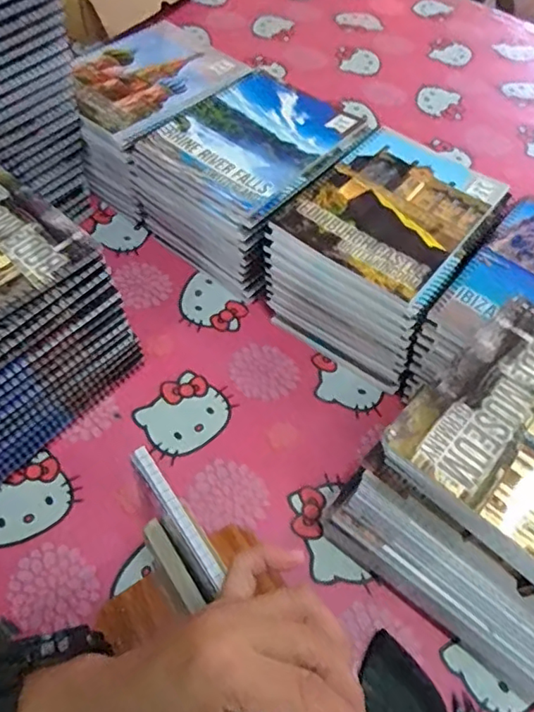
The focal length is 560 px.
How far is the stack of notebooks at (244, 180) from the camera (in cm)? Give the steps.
Edges: (287, 85), (176, 253)
Real span ~ 22.3 cm
Apparent span = sqrt((287 - 176)**2 + (253 - 85)**2) = 201 px
Distance from the camera = focal length * real span / apparent span = 560 * 22.3 / 201 = 62.1 cm
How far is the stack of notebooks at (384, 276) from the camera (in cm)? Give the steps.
Edges: (425, 147), (311, 346)
Real span ~ 23.4 cm
Apparent span = sqrt((425 - 311)**2 + (346 - 147)**2) = 229 px
Distance from the camera = focal length * real span / apparent span = 560 * 23.4 / 229 = 57.2 cm
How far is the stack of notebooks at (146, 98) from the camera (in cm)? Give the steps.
Edges: (200, 39), (91, 190)
Real span ~ 22.0 cm
Apparent span = sqrt((200 - 91)**2 + (190 - 39)**2) = 186 px
Distance from the camera = focal length * real span / apparent span = 560 * 22.0 / 186 = 66.2 cm
